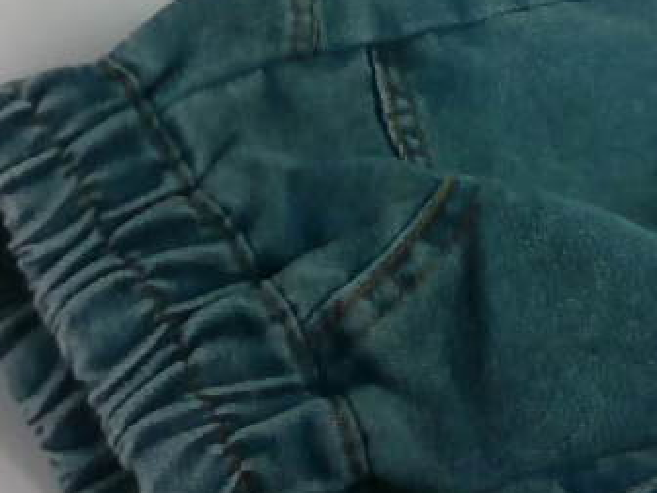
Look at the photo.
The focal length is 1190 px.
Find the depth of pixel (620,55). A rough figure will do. 13 in
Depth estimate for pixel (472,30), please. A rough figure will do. 12 in
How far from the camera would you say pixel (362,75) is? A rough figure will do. 12 in
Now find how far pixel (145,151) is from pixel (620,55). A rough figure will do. 6 in
